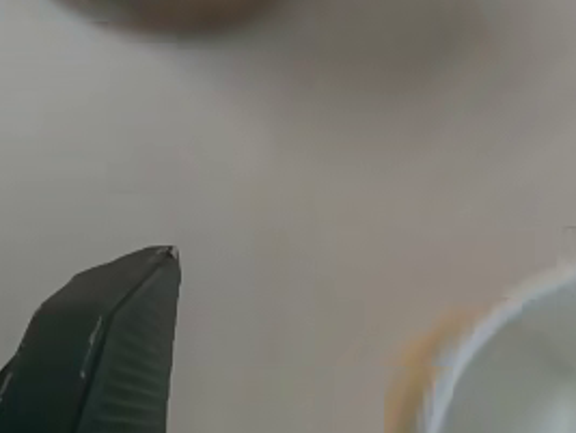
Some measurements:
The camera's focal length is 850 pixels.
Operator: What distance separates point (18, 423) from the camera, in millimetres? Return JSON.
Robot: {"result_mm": 65}
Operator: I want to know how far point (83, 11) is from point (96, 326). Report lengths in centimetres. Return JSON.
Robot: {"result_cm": 16.8}
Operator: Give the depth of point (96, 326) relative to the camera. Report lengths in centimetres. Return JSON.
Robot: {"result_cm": 7.4}
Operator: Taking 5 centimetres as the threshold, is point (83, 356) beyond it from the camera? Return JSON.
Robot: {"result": true}
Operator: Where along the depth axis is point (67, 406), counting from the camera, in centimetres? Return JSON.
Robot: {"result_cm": 6.6}
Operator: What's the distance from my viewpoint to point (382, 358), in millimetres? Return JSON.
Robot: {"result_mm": 231}
